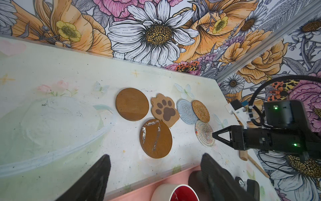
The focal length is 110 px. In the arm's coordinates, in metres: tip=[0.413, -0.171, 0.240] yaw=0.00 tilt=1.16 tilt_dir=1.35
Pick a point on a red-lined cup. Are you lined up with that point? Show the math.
Red-lined cup: pixel (181, 194)
Going straight down, the gripper lands at: (110, 178)
Gap right in the picture ~ 0.166 m
Gap up in the picture ~ -0.031 m
Picture right, in the arm's axes = (cos(yaw), sin(yaw)) = (cos(0.00), sin(0.00)) = (1.000, 0.000)
Picture up, in the arm's axes = (-sin(yaw), cos(yaw)) = (0.000, 1.000)
Move = gap right * picture right + gap up * picture up = 0.166 * (1.000, 0.000) + (-0.031) * (0.000, 1.000) = (0.166, -0.031) m
New position = tip + move = (0.413, -0.171) + (0.166, -0.031) = (0.579, -0.202) m
Distance to move = sqrt(0.166**2 + (-0.031)**2) = 0.169 m
Lined up (within 0.02 m)? 0.169 >= 0.02, so no
